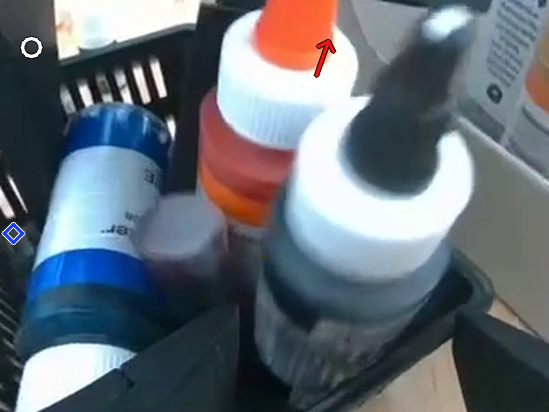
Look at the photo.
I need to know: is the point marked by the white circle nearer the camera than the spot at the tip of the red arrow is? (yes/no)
No.

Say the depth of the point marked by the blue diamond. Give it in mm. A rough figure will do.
200 mm.

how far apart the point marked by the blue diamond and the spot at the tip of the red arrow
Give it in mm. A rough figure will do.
153 mm.

